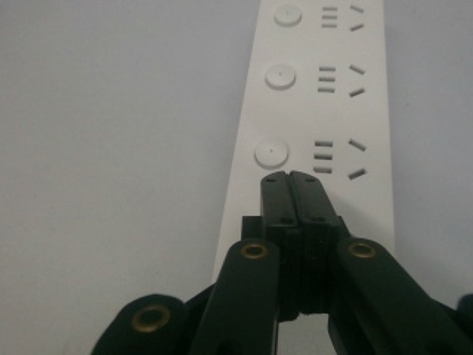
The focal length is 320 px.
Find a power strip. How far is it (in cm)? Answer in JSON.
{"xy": [314, 130], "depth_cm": 15.2}
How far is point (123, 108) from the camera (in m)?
0.203
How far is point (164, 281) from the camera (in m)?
0.155
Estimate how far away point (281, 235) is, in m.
0.076
